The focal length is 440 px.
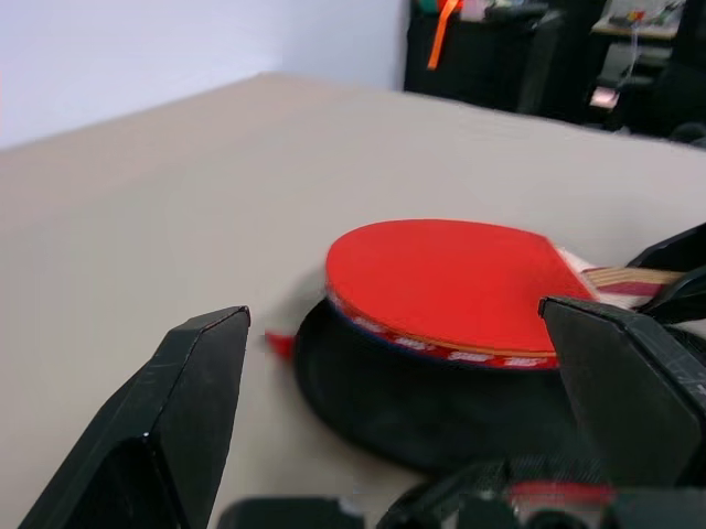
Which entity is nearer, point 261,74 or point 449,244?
point 449,244

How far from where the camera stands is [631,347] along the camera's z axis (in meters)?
0.072

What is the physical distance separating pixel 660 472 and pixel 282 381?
201 mm

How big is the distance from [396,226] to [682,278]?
0.524ft

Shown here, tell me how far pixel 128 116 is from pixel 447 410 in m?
0.614

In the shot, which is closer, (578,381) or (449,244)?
(578,381)

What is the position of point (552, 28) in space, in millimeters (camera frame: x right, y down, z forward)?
(480, -589, 1023)

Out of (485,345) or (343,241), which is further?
(343,241)

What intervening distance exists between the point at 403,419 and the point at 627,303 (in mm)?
128

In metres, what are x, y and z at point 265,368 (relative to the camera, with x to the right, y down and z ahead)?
(-0.051, 0.057, 0.250)

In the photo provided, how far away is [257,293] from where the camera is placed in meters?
0.301

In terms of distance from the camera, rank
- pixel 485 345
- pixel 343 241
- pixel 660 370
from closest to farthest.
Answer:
pixel 660 370, pixel 485 345, pixel 343 241

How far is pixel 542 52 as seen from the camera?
41.91 inches

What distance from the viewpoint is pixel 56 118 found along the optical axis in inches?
21.62

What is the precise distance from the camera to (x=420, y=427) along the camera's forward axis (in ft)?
0.676

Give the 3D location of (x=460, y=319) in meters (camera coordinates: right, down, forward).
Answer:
(0.048, 0.022, 0.194)

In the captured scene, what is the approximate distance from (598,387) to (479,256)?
17.1 centimetres

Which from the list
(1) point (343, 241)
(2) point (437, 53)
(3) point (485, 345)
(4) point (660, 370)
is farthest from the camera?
(2) point (437, 53)

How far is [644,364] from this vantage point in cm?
6.9

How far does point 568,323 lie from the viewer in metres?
0.094

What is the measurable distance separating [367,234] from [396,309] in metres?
0.078

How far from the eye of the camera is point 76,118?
57.0 cm

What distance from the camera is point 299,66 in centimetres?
89.8
